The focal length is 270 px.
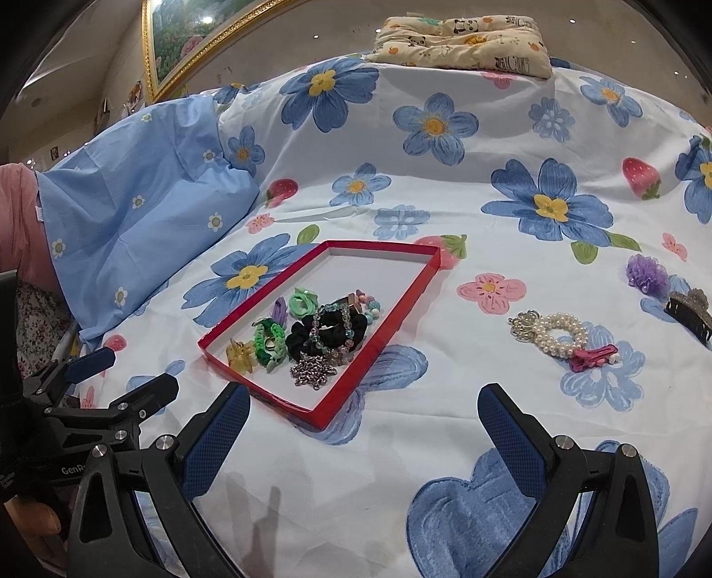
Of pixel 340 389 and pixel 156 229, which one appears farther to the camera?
pixel 156 229

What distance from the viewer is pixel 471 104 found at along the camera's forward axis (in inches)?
17.20

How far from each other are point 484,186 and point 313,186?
424mm

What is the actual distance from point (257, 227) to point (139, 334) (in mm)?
387

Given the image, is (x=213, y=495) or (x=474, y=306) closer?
(x=213, y=495)

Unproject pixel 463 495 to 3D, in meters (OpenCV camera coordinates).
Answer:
(0.064, 0.120, 0.133)

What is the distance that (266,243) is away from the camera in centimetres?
56.7

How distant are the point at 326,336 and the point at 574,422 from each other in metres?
0.24

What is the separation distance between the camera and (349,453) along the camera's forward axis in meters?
0.17

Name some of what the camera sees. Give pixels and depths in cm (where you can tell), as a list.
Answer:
- pearl bracelet (560,337)
- red tray (402,306): 29.6 cm
- pink clip (594,355): 18.4 cm
- panda-print cushion (463,40)

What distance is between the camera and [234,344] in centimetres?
28.2

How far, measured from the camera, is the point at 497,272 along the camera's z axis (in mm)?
330

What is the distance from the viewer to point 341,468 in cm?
16.2

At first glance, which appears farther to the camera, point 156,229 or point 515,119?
point 156,229

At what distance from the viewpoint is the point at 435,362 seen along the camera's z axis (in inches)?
9.61

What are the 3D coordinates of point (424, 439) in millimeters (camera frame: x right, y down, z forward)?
(44, 94, 172)

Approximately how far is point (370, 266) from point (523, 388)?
28.8 cm

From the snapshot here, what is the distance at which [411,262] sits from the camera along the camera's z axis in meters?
0.41
